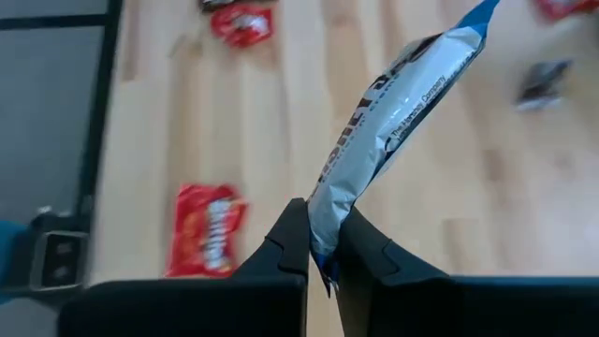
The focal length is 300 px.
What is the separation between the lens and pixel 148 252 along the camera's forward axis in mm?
271

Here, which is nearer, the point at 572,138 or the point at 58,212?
the point at 58,212

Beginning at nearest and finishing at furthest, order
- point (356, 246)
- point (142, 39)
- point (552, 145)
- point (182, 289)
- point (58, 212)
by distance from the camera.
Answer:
point (182, 289)
point (356, 246)
point (58, 212)
point (552, 145)
point (142, 39)

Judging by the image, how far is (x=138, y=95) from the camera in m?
0.320

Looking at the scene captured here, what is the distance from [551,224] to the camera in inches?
10.57

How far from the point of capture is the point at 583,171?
282 mm

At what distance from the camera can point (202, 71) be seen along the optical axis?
32.7 cm

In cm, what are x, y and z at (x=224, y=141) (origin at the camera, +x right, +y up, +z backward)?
(-7.3, 2.4, -30.1)

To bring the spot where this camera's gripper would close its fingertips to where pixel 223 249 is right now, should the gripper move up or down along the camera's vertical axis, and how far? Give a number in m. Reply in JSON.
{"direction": "down", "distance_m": 0.051}

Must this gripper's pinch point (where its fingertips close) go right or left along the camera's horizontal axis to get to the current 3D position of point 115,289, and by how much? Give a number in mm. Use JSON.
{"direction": "left", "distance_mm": 31}

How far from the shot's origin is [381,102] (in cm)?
8.4

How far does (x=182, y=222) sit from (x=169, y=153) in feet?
0.237

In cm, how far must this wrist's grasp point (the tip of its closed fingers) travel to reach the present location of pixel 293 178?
18.0

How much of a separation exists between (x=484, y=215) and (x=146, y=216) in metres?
0.307

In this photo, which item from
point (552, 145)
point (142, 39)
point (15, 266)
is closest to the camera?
point (15, 266)

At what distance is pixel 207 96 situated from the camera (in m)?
0.317

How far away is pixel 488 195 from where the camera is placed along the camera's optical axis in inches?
10.94

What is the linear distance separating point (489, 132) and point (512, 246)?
10.8 cm

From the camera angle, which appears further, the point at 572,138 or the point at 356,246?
the point at 572,138

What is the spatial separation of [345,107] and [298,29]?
0.109 metres

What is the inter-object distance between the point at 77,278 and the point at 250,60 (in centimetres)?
25.8

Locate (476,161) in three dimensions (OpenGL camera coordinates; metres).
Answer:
(0.169, 0.005, -0.288)

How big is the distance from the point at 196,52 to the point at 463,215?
317 millimetres

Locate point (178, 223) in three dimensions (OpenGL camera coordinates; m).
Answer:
(-0.106, -0.050, -0.270)

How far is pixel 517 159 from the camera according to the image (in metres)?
0.287

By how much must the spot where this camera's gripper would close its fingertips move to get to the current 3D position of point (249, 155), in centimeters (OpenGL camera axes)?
(-5.8, 2.9, -18.7)

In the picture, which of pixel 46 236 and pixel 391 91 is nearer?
pixel 391 91
